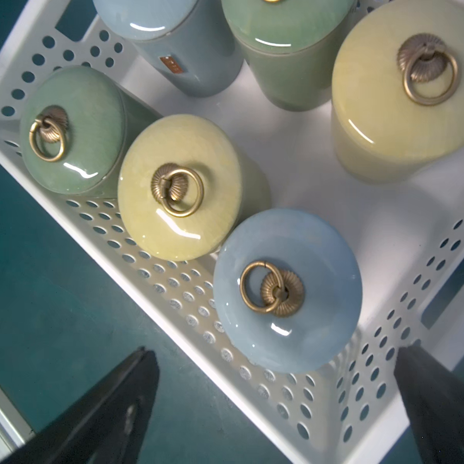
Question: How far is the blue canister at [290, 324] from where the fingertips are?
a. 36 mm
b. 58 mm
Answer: a

